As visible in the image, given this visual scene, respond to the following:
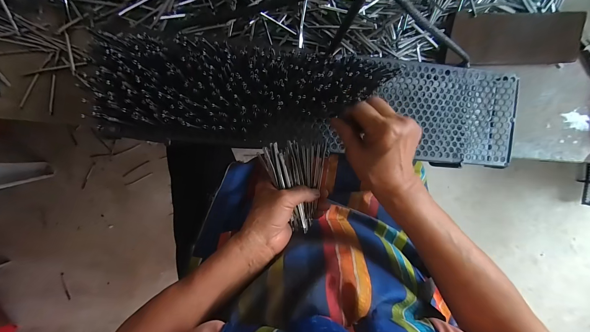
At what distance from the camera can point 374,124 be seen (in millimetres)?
266

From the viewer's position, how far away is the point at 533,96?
1.591 ft

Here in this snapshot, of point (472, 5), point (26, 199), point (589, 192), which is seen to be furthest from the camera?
point (589, 192)

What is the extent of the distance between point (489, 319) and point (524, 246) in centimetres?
116.9

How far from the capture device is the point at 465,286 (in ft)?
0.90

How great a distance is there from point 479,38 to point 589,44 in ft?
0.72

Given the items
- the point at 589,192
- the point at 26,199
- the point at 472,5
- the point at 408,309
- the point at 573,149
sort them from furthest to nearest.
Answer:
the point at 589,192 → the point at 26,199 → the point at 573,149 → the point at 472,5 → the point at 408,309

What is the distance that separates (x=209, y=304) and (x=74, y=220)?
0.90 metres

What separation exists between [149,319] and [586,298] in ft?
5.91

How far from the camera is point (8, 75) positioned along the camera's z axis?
396 mm

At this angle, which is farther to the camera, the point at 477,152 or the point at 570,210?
the point at 570,210

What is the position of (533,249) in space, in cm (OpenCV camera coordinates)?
(104.6, 36.9, 111.0)

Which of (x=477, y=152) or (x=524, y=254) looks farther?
(x=524, y=254)

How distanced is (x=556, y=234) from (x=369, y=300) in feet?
4.34

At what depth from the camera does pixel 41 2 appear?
38.1 centimetres

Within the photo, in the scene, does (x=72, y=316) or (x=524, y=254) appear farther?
(x=524, y=254)

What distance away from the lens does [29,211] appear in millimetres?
876

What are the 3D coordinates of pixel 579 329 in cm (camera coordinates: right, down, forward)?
(130.7, 75.0, 116.1)

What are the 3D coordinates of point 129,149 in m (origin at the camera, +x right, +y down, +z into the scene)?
(-0.581, -0.057, 0.886)

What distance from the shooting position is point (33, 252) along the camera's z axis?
34.45 inches

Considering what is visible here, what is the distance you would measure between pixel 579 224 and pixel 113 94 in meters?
1.72

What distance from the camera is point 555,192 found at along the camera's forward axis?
1.06 metres

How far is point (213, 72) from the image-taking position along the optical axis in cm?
30.9
